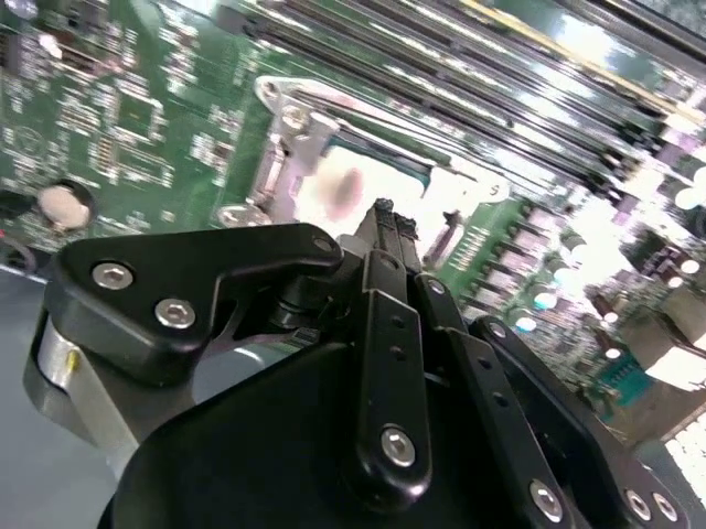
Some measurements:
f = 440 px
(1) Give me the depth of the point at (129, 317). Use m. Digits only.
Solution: 0.067
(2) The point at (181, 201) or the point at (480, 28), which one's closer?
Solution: point at (480, 28)
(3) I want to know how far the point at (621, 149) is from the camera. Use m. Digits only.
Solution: 0.156
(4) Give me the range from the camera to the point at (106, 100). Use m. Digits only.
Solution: 0.165
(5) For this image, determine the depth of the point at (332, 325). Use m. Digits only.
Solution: 0.109
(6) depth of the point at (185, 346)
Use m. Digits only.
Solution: 0.068
